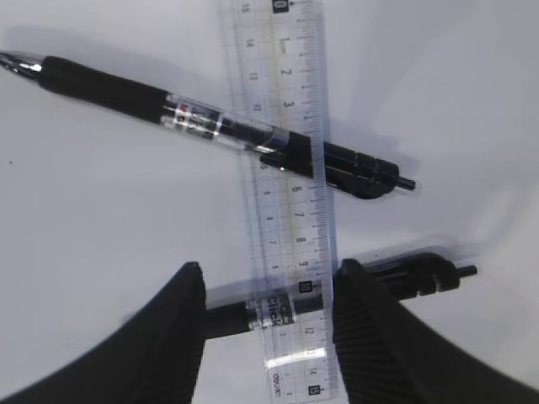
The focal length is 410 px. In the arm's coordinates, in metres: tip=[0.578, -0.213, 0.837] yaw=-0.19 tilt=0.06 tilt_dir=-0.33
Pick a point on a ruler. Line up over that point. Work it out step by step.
Ruler: pixel (287, 194)
Spot straight below the gripper: (258, 209)
Error right in the picture ≈ 0.011 m
Error up in the picture ≈ 0.006 m
Picture right, in the arm's axes = (cos(yaw), sin(yaw)) = (cos(-0.19), sin(-0.19)) = (0.982, -0.189)
Picture up, in the arm's axes = (-sin(yaw), cos(yaw)) = (0.189, 0.982)
Move = error right × picture right + error up × picture up = 0.011 × (0.982, -0.189) + 0.006 × (0.189, 0.982) = (0.012, 0.004) m
Goal = tip + move = (0.578, -0.213) + (0.012, 0.004) = (0.590, -0.209) m
Length of the move = √(0.012² + 0.004²) = 0.013 m
Lined up before moving (within 0.02 m)? 0.013 < 0.02, so yes
